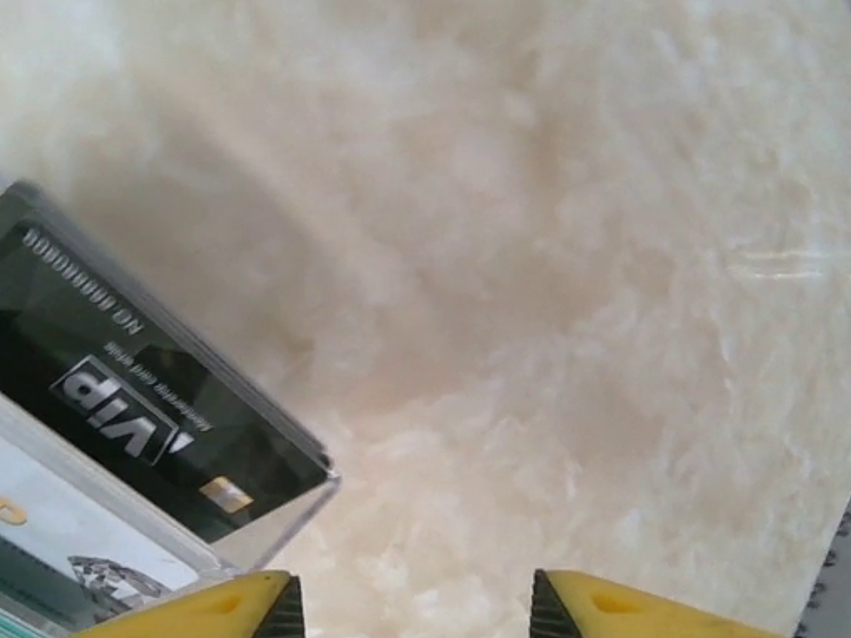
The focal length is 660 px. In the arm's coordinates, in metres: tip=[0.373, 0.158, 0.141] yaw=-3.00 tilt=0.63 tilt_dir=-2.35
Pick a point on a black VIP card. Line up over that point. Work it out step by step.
Black VIP card: pixel (22, 301)
Spot straight below the gripper: (260, 480)
Offset right in the image ≈ -0.047 m
Offset up in the image ≈ 0.043 m
Image right, in the arm's axes = (cos(yaw), sin(yaw)) = (cos(-3.00), sin(-3.00)) = (-0.990, -0.141)
Image up, in the arm's axes = (-sin(yaw), cos(yaw)) = (0.141, -0.990)
Move = offset right · image right + offset up · image up = -0.047 · (-0.990, -0.141) + 0.043 · (0.141, -0.990) = (0.053, -0.036) m
Goal = tip + move = (0.373, 0.158) + (0.053, -0.036) = (0.426, 0.122) m
Distance to move = √(0.053² + (-0.036)²) = 0.064 m
Lined up to begin with (within 0.02 m)? 0.064 ≥ 0.02, so no
